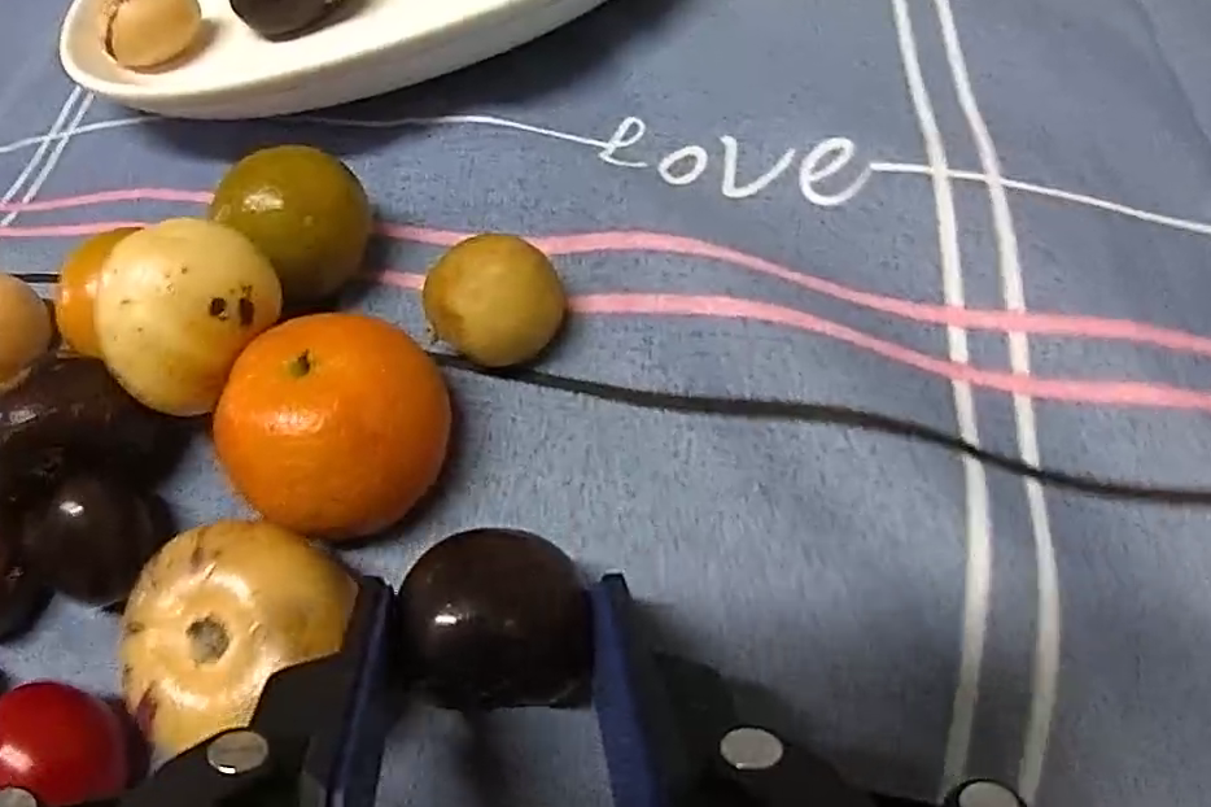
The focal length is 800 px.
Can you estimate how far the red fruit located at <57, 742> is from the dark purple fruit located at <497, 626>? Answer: As the crow flies, the dark purple fruit located at <497, 626> to the red fruit located at <57, 742> is 8.8 cm.
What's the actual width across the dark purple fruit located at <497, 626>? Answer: From the image, the width of the dark purple fruit located at <497, 626> is estimated at 2.8 cm.
